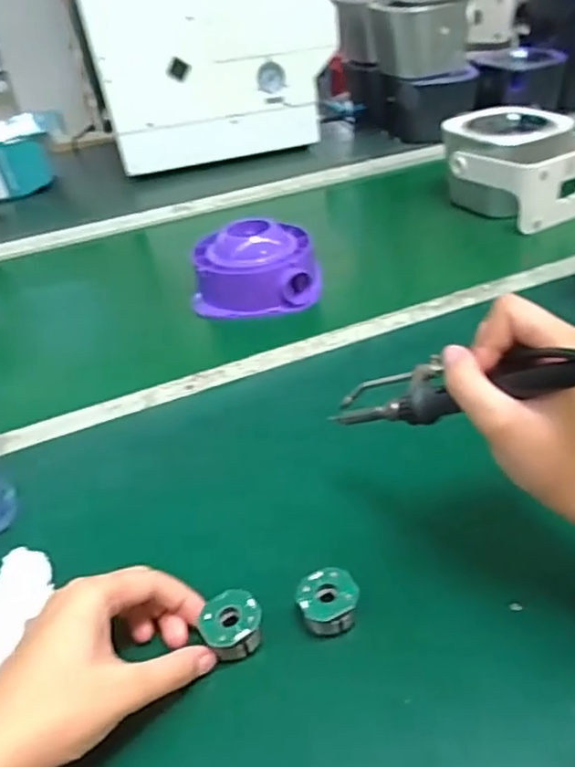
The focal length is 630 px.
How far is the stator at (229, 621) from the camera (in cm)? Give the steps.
Edge pixels: (229, 589), (229, 661)
Real size: about 3.9 cm
Size in the image = 661 - 589 = 72 px
Distance = focal length * real size / size in the image = 630 * 3.9 / 72 = 34.1 cm
